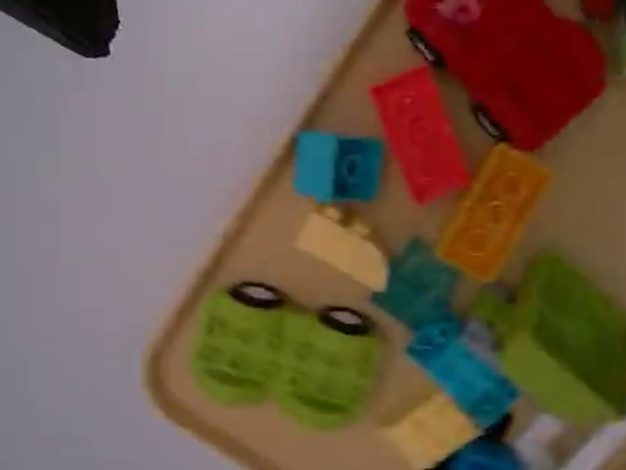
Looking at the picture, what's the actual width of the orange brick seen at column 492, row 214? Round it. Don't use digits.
three centimetres
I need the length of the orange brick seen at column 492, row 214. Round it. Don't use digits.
six centimetres
